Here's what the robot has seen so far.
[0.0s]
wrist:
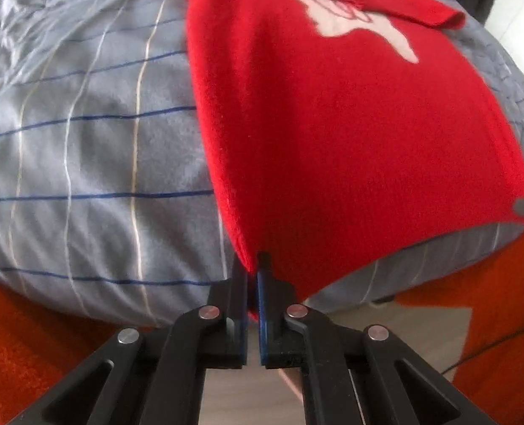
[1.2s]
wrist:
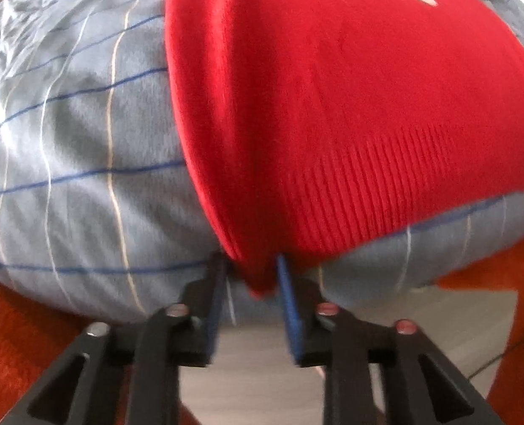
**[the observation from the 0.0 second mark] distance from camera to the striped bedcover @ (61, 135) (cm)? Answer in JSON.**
{"result_cm": 12.8}

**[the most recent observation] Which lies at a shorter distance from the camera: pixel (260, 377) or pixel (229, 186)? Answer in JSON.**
{"result": "pixel (229, 186)"}

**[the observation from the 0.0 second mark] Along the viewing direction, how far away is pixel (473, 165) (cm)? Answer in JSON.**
{"result_cm": 14.9}

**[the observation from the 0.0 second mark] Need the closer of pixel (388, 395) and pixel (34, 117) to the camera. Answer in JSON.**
{"result": "pixel (388, 395)"}

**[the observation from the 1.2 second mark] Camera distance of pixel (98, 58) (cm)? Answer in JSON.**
{"result_cm": 12.3}

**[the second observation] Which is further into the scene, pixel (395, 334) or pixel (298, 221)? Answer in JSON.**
{"result": "pixel (298, 221)"}

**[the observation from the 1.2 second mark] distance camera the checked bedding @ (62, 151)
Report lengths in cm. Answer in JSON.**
{"result_cm": 11.4}

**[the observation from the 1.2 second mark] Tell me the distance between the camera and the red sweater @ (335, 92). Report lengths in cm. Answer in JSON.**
{"result_cm": 12.1}

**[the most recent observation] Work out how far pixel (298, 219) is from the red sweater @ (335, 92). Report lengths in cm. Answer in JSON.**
{"result_cm": 6.8}

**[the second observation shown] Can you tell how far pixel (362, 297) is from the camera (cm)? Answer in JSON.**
{"result_cm": 13.1}

